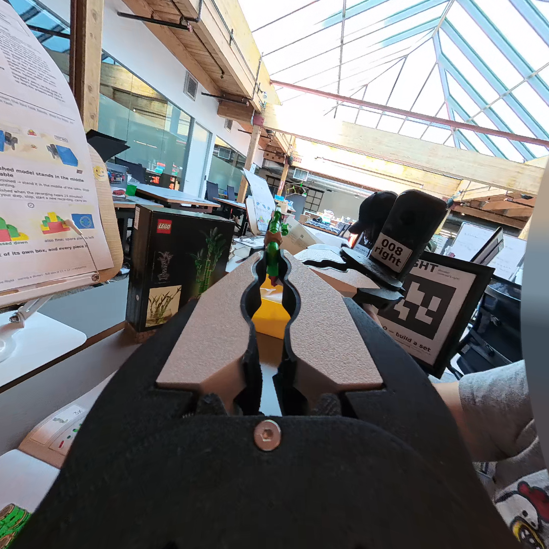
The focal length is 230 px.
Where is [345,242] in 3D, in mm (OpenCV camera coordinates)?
(271, -120, 874)

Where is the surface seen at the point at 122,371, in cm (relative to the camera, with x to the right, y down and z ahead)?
(-4.5, 2.8, 6.8)

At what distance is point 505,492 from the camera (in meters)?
0.285

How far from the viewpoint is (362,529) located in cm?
3.8

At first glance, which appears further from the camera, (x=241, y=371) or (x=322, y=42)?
(x=322, y=42)

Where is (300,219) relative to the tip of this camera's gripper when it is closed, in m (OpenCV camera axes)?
(0.517, -1.060, 4.344)

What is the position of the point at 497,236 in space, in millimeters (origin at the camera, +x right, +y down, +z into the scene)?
(679, -115, 700)

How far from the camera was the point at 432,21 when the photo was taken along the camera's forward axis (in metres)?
4.201

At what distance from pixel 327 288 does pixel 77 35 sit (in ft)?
11.605

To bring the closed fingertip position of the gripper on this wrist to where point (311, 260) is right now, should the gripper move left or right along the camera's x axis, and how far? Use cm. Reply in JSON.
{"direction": "right", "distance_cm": 3.0}

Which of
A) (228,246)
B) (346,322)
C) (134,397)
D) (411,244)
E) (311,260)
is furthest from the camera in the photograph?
(228,246)

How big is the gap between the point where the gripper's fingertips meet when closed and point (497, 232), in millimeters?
855

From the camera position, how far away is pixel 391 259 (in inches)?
9.90

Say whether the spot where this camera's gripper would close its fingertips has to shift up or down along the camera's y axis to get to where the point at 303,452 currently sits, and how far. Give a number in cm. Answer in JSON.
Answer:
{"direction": "down", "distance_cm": 5.1}

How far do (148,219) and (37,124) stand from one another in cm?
17.3

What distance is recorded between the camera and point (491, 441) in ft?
1.012

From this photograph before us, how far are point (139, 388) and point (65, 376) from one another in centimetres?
41.8

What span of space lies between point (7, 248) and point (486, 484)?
701 millimetres

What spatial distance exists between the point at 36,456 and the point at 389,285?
1.369ft

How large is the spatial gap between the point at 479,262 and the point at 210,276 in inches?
34.20

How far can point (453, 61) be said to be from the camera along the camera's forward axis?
472.6cm

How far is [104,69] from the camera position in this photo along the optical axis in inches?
142.83

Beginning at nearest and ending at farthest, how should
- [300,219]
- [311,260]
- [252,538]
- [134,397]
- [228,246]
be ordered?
[252,538]
[134,397]
[311,260]
[228,246]
[300,219]

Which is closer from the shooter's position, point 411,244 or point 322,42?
point 411,244

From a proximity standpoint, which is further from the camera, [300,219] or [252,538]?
[300,219]

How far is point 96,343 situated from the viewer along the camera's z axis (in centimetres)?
42.5

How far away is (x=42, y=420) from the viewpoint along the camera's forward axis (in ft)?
0.946
